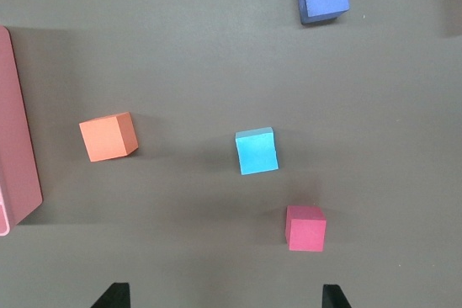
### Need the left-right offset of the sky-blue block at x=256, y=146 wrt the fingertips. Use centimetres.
right 2.2 centimeters

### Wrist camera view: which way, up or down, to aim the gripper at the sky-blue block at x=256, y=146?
up

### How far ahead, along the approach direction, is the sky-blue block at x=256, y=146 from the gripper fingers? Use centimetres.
34.5 centimeters

